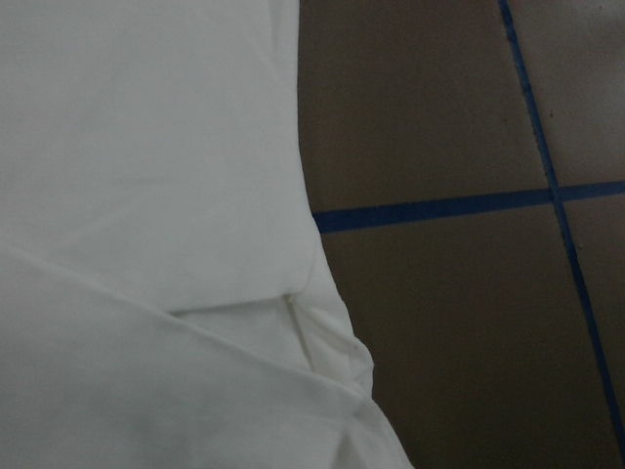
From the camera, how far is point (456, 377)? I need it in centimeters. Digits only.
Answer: 22.1
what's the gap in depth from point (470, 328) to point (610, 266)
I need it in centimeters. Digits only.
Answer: 8.5
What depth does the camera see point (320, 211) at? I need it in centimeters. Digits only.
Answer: 20.2
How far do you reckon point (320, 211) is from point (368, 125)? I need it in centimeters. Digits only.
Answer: 5.7
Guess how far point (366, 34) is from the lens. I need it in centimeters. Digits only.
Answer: 24.2
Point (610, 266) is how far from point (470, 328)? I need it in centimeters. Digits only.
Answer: 15.6
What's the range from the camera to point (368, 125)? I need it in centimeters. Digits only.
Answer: 22.7
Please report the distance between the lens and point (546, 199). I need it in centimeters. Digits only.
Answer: 29.4
